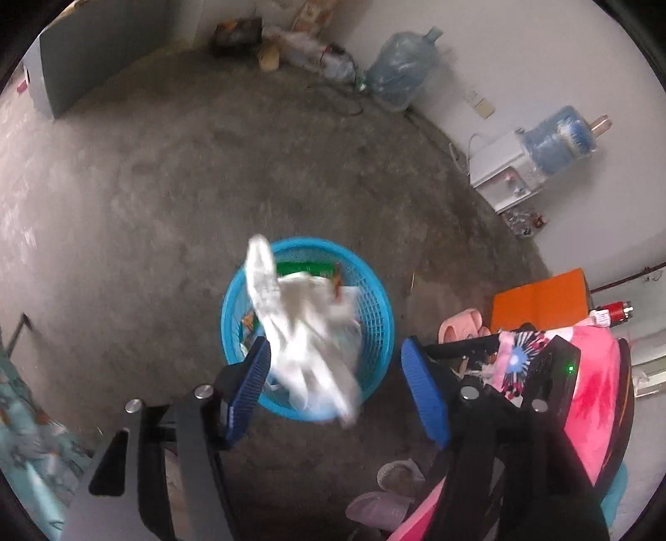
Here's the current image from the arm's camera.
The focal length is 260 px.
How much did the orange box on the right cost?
Can't tell from a photo.
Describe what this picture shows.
A gripper with blue-padded jaws is above a round basket holding a white item and other things, on a bare grey floor, with large water bottles by the wall and pink footwear nearby.
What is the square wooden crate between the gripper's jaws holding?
It isn't a square wooden crate but a round blue plastic basket, and it holds a white item and some other things.
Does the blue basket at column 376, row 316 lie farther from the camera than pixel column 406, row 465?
no
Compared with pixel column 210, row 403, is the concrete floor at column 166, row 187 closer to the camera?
no
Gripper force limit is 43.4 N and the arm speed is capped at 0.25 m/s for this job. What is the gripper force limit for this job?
43.4 N
